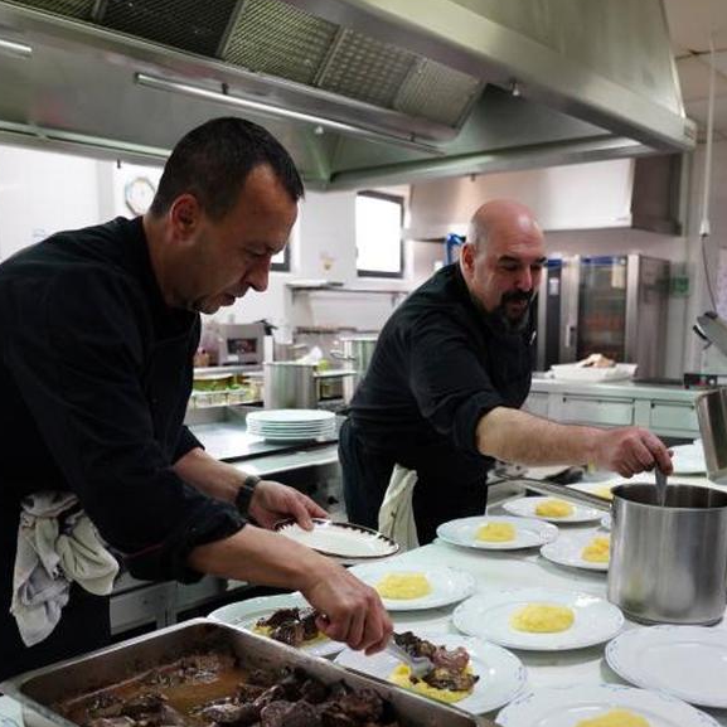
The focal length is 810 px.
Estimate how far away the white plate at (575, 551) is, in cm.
186.1
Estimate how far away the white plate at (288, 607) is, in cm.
151.8
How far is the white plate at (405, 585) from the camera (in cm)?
165.3
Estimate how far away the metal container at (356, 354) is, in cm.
413.3
